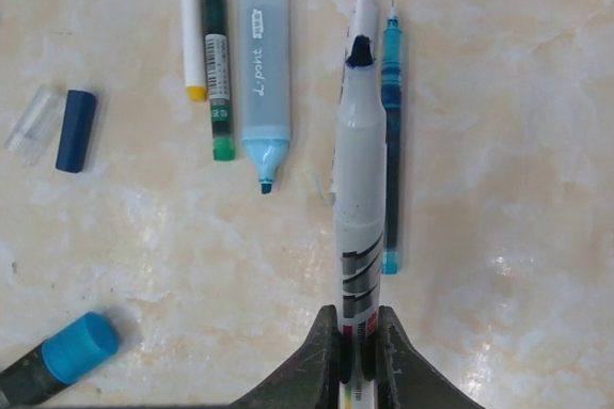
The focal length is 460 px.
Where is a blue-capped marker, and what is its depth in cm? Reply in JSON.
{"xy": [83, 345], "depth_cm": 23.2}
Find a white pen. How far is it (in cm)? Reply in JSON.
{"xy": [360, 159], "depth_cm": 8.2}
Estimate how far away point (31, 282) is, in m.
0.25
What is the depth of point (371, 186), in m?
0.09
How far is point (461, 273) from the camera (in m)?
0.22
